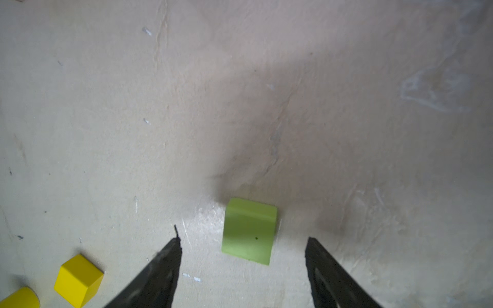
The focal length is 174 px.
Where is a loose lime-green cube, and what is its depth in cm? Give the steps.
Pixel: (249, 232)
Edges: (224, 225), (274, 236)
Size in pixels = sqrt((274 - 224)^2 + (236 - 225)^2) = 51 px
Actual size ≈ 3.0 cm
Depth = focal length * actual size / size in pixels = 174 * 3.0 / 51 = 10.2 cm
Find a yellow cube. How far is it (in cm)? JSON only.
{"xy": [79, 279], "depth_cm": 14.7}
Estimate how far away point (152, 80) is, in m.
0.116
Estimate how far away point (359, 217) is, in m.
0.102
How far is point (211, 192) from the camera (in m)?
0.121
